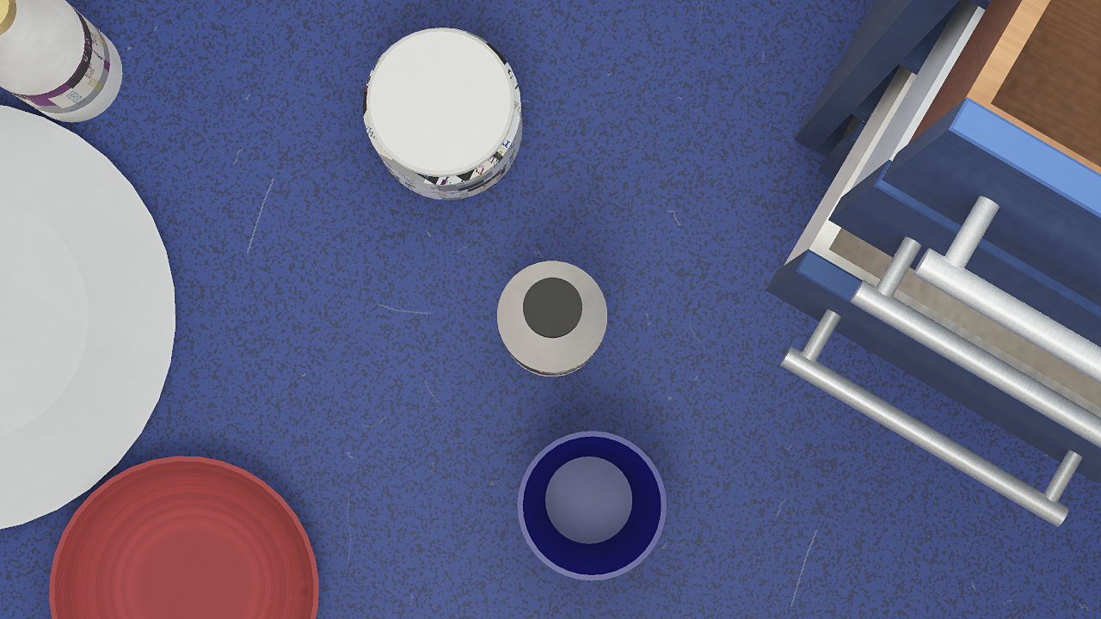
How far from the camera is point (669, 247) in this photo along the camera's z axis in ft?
4.587

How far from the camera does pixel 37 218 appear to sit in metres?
1.395

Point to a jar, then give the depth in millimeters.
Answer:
(444, 113), 1287 millimeters

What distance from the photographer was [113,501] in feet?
4.478

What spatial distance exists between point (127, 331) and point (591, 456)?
287mm

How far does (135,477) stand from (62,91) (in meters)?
0.230

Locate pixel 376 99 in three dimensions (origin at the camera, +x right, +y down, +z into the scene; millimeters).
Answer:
(-97, -117, 1287)

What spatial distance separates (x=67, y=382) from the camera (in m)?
1.390

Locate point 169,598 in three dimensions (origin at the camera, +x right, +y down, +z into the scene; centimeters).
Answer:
(-22.7, 17.3, 138.3)

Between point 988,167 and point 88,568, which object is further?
point 88,568

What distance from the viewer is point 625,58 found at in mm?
1404

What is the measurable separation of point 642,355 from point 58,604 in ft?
1.226

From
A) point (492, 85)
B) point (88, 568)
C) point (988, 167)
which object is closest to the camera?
point (988, 167)

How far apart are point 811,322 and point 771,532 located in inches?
5.05

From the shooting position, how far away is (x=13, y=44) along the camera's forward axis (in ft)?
3.987

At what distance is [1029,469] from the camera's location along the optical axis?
54.79 inches

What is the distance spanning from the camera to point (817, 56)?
4.607ft

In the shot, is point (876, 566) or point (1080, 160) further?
point (876, 566)
